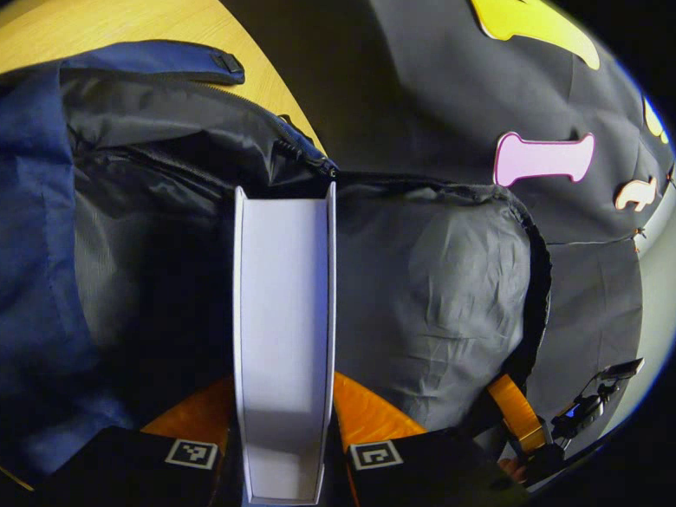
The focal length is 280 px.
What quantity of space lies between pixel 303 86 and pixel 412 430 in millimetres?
499

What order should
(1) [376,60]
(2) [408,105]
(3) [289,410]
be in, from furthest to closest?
1. (2) [408,105]
2. (1) [376,60]
3. (3) [289,410]

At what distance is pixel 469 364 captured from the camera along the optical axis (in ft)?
0.594

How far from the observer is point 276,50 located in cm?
29.9

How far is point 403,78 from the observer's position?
0.335m

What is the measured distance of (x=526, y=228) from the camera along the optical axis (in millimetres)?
197

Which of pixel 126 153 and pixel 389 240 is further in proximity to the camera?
pixel 389 240

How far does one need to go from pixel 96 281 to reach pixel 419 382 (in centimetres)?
20.4

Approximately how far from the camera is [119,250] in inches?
3.80

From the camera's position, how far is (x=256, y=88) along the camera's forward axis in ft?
0.955

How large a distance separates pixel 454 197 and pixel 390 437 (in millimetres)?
160

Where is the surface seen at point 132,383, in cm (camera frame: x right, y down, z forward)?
(-9.3, 7.0, 8.8)

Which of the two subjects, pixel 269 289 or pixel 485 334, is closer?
pixel 269 289

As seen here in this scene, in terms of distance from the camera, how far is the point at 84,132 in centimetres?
7.1

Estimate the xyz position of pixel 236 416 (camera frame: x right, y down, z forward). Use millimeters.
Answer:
(-34, 67, 77)

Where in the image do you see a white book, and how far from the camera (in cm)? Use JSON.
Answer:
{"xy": [285, 341], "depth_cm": 8.9}

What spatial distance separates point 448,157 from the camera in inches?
19.86

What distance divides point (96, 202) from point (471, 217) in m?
0.219
